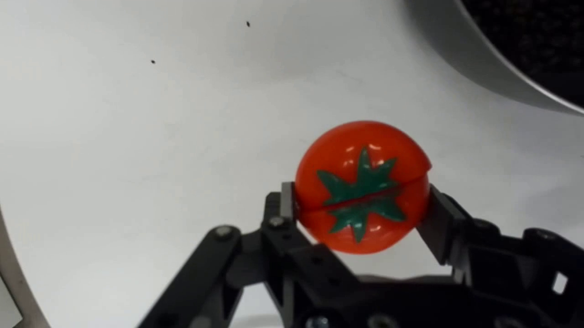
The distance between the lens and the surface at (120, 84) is 10.8 in.
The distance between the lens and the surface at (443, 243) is 5.4 in.
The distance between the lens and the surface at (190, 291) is 3.5 in.
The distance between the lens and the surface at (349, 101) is 10.2 in.
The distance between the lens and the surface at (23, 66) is 10.9 in.
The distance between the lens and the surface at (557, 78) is 8.7 in.
